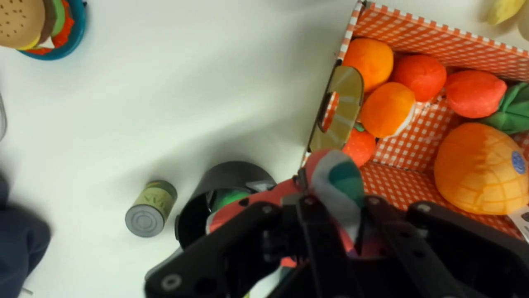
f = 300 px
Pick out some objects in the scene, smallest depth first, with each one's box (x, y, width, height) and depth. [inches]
1. toy hamburger: [0, 0, 85, 60], 11.4 in
2. orange plush fruit: [360, 82, 55, 56], 11.5 in
3. orange plush fruit: [343, 38, 50, 54], 11.8 in
4. yellow pineapple plush toy: [434, 123, 95, 92], 11.8 in
5. red plush fruit: [393, 55, 54, 47], 12.0 in
6. red plush fruit: [445, 70, 62, 48], 12.6 in
7. blue plate: [19, 0, 67, 60], 12.8 in
8. red plush fruit: [342, 129, 34, 38], 13.1 in
9. green toy can: [125, 180, 52, 58], 13.6 in
10. dark blue cloth: [0, 185, 50, 113], 14.9 in
11. red checkered cardboard box: [305, 2, 224, 236], 15.2 in

